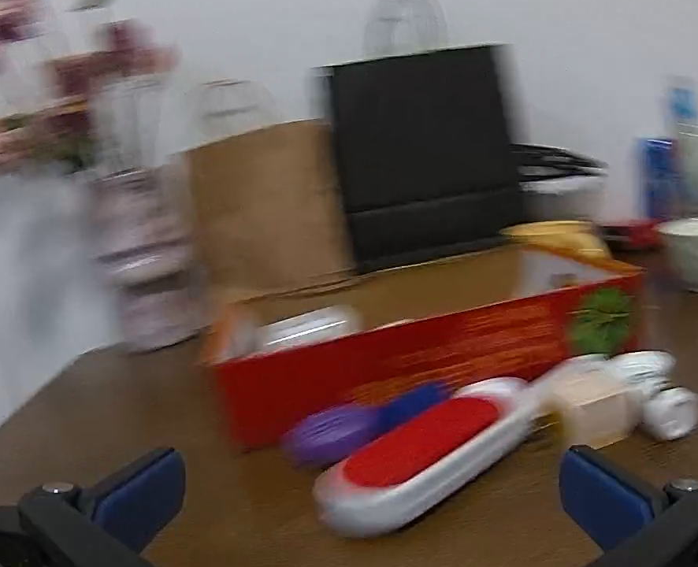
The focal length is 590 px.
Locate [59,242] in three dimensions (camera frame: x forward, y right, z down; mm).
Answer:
(853, -460, -67)

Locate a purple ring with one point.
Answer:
(330, 431)

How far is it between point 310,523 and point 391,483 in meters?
0.059

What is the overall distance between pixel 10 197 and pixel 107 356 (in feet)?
1.053

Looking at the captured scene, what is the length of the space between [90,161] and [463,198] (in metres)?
0.502

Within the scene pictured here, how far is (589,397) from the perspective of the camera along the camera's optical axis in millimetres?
313

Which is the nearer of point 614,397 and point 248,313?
point 614,397

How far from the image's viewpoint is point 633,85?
861 mm

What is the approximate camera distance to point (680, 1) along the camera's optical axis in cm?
83.4

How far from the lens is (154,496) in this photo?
0.116 meters

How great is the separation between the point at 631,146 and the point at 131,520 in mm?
970

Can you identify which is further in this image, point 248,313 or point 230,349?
point 248,313

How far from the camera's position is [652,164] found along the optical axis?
2.786ft

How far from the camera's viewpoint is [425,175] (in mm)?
759

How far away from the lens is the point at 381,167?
75.8 cm

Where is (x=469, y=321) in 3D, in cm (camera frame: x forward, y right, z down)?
(40.4, 8.4, 2.6)

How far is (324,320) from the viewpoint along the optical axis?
0.571 meters

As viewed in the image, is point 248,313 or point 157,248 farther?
point 157,248
